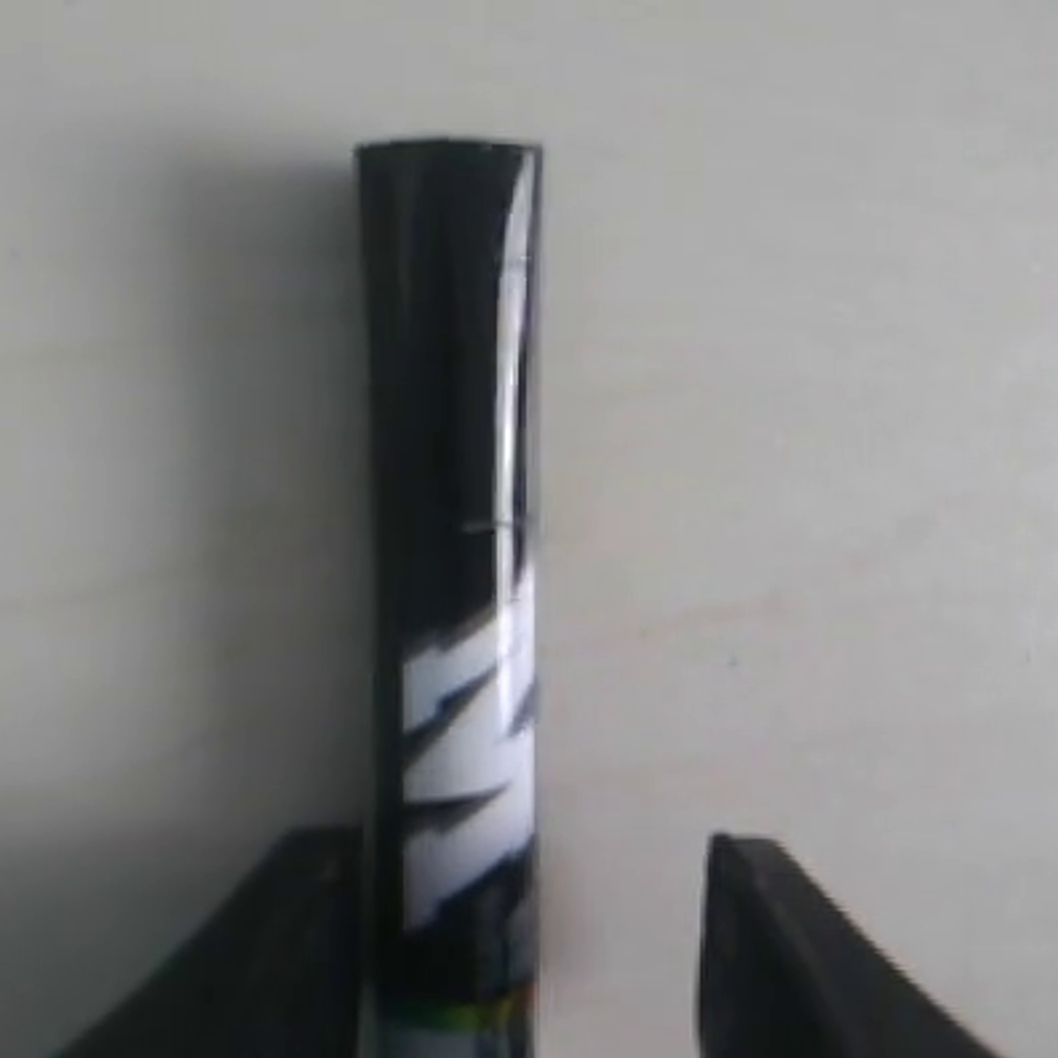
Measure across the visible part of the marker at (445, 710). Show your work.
True size ≈ 1.3 cm
Edge pixels: (375, 710), (535, 710)
Size in the image = 535 − 375 = 160 px
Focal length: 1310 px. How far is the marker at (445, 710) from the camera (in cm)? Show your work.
Depth = focal length × true size ÷ size in the image = 1310 × 1.3 ÷ 160 = 10.6 cm
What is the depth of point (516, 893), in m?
0.112
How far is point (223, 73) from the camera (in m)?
0.109
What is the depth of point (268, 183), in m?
0.112
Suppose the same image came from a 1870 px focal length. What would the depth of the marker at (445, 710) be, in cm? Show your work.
Depth = focal length × true size ÷ size in the image = 1870 × 1.3 ÷ 160 = 15.2 cm
